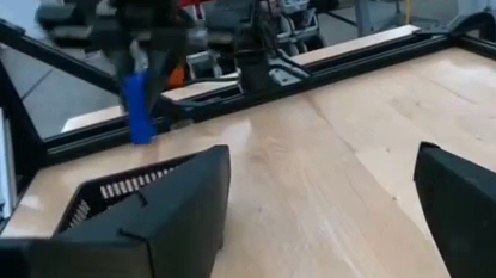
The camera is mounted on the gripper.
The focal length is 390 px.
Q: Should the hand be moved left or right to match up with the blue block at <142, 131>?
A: For the blue block at <142, 131>, it's left.
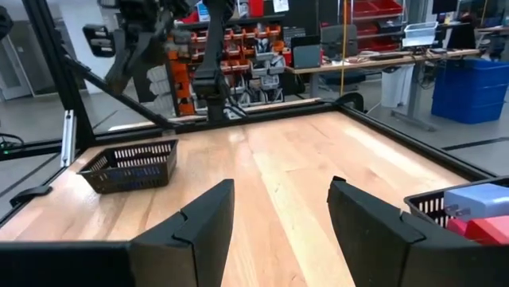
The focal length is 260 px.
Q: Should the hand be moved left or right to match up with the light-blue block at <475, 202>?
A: For the light-blue block at <475, 202>, it's right.
